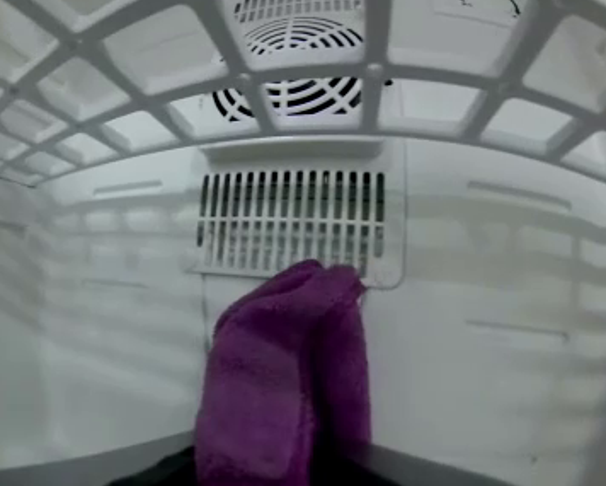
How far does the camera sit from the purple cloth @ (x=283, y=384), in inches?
About 3.0 in.
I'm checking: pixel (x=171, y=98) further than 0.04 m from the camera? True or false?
true
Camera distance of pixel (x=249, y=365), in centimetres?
Close to 7.9 cm.
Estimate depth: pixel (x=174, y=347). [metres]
Around 0.109 m.
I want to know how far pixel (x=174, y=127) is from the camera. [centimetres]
Around 8.7 cm.
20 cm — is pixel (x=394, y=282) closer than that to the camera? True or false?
true
